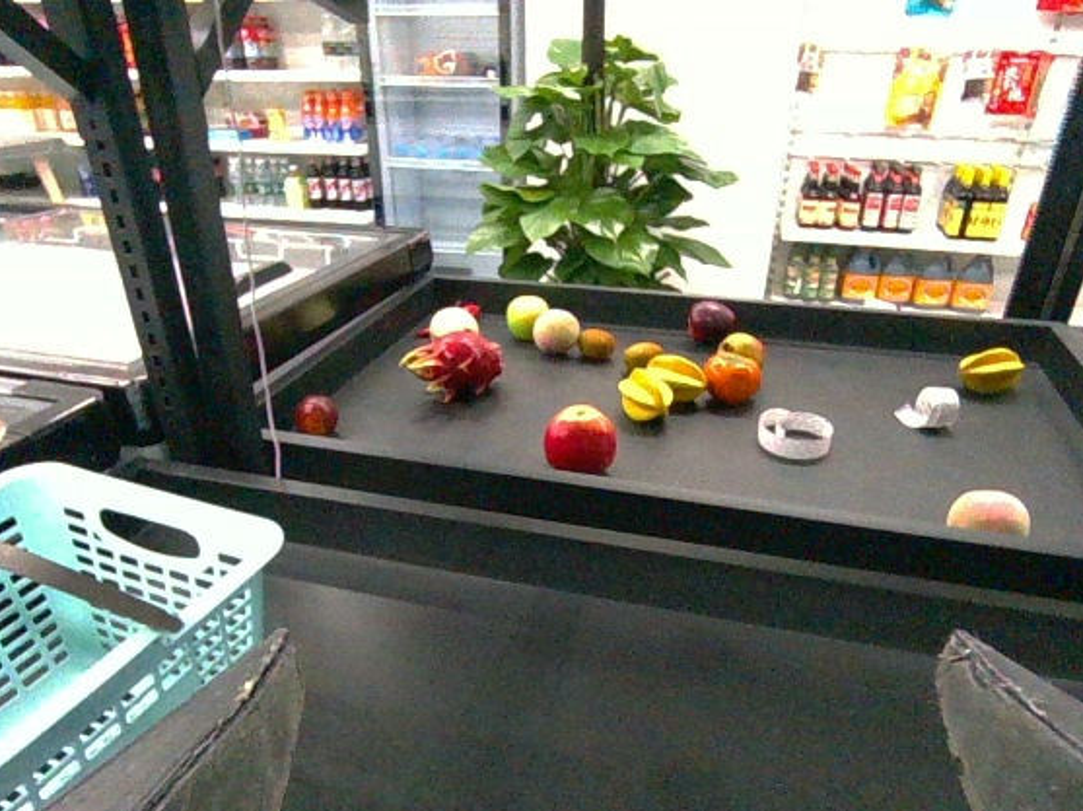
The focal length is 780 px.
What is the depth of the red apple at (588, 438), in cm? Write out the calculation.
Physical span ≈ 9.0 cm
Edge pixels: (545, 438), (615, 438)
Span in the image = 615 − 545 = 70 px
Depth = focal length × physical span / span in the image = 780 × 9.0 / 70 = 100.3 cm
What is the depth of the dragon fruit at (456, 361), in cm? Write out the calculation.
Physical span ≈ 10.4 cm
Edge pixels: (435, 341), (485, 387)
Span in the image = √((485 − 435)² + (387 − 341)²) = 68 px
Depth = focal length × physical span / span in the image = 780 × 10.4 / 68 = 119.3 cm
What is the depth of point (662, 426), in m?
1.129
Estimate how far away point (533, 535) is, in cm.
79.0
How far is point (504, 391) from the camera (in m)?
1.237
